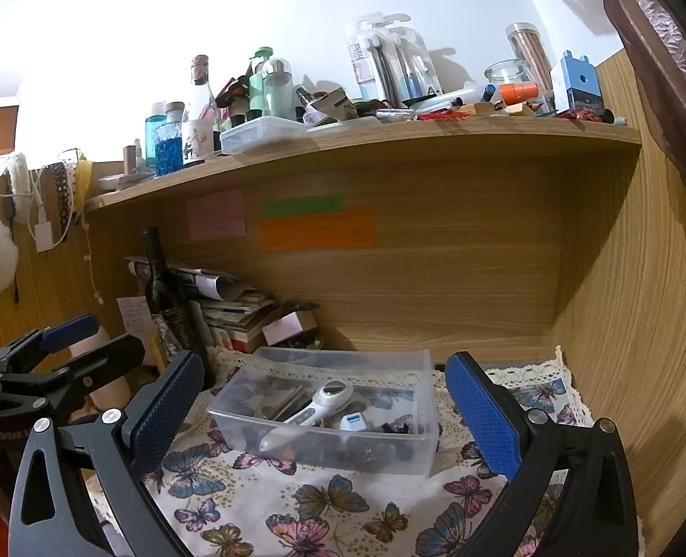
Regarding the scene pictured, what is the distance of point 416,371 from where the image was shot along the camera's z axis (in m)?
0.414

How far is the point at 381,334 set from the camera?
1.667ft

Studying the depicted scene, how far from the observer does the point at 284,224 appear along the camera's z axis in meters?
0.495

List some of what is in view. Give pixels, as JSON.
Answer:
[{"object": "wooden side wall", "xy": [636, 339]}]

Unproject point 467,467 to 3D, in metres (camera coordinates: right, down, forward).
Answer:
(0.146, 0.214, 0.257)

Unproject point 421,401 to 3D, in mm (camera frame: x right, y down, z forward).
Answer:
(109, 167, 360)

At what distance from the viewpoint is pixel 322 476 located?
0.890 feet

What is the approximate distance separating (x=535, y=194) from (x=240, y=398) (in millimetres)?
534

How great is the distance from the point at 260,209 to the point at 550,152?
1.548ft

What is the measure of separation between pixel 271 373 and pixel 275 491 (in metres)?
0.218

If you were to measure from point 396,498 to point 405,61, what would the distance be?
0.551 m

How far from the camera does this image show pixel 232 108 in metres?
0.394

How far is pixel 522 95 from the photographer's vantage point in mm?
190

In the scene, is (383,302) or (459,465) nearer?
(459,465)

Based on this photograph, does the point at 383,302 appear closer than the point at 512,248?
No

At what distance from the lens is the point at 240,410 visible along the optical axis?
37.3 centimetres

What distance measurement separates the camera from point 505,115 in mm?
178
